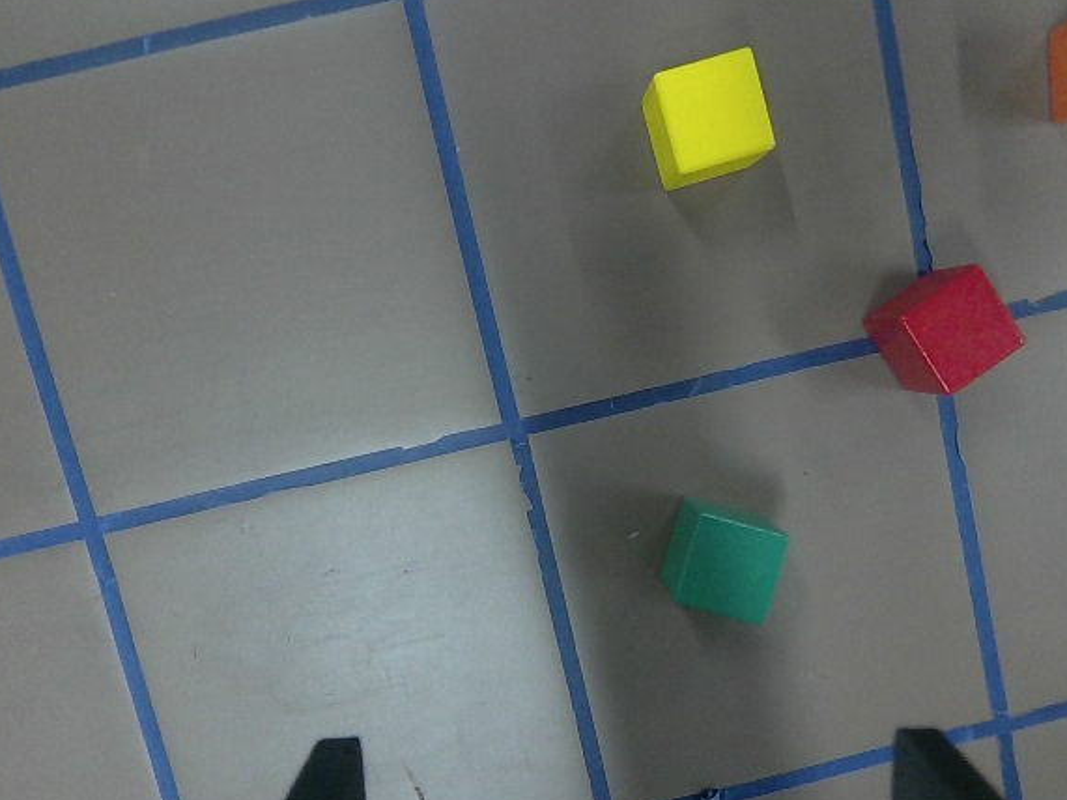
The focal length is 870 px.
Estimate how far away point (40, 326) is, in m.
0.463
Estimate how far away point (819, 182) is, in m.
0.473
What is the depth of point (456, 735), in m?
0.499
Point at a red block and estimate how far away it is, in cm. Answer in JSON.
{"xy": [946, 329], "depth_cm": 43.5}
